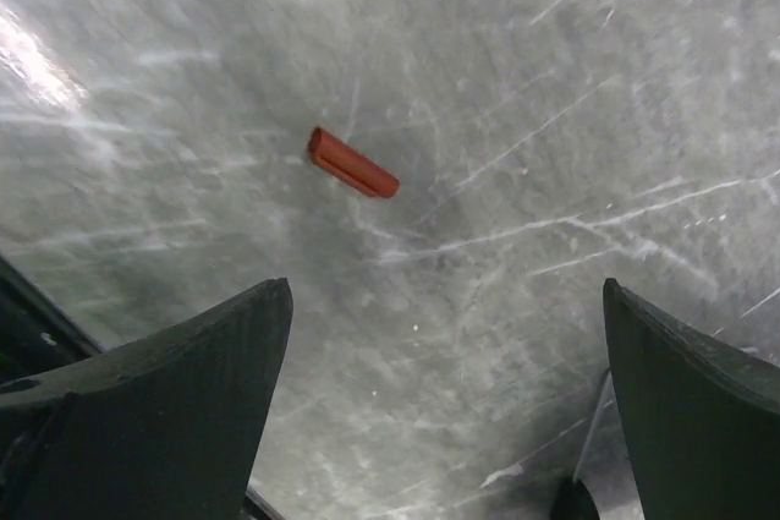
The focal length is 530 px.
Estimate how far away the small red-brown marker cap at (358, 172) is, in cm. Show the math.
Real size ≈ 4.2 cm
Endpoints: (309, 139), (393, 196)
Apparent size = √((393 - 309)² + (196 - 139)²) = 102 px
Depth = focal length × real size / apparent size = 530 × 4.2 / 102 = 21.8 cm
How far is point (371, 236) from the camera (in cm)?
24.7
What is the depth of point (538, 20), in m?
0.234
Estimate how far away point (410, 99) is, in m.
0.227
